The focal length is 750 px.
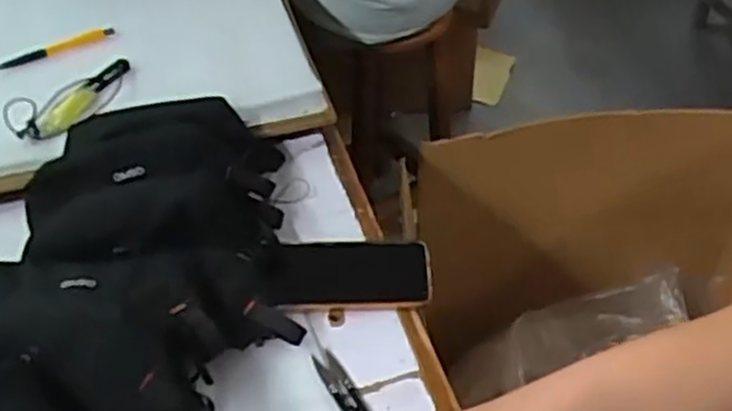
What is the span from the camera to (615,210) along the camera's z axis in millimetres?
1229

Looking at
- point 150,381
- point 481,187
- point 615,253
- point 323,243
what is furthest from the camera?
point 615,253

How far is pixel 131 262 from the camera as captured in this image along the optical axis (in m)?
0.66

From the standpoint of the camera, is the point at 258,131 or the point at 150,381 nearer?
the point at 150,381

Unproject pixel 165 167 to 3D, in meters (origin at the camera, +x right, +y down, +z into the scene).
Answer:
(-0.179, -0.034, 0.705)

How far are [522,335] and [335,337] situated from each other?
615mm

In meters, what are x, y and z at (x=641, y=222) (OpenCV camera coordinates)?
(0.474, 0.029, 1.250)

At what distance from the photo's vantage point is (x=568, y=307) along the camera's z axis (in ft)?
4.30

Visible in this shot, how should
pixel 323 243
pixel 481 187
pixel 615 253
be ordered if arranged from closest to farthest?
pixel 323 243 < pixel 481 187 < pixel 615 253

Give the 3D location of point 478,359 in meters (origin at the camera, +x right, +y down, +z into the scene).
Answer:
(0.196, 0.267, 1.289)

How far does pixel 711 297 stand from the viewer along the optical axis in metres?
1.33

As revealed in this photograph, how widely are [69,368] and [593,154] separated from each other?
0.85 metres

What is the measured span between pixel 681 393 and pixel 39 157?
65.0cm

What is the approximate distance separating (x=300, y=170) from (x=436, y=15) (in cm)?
54.7

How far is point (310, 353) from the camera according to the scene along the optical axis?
2.159 feet

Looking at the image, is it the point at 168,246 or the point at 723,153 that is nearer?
the point at 168,246

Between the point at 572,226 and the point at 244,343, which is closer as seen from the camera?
the point at 244,343

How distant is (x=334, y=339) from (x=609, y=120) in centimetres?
64.9

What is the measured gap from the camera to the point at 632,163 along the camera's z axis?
117.2 centimetres

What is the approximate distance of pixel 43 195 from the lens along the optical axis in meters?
0.72

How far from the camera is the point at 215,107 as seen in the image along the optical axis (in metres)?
0.78

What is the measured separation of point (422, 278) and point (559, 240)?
61.2 cm

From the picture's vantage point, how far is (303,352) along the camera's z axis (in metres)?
0.66
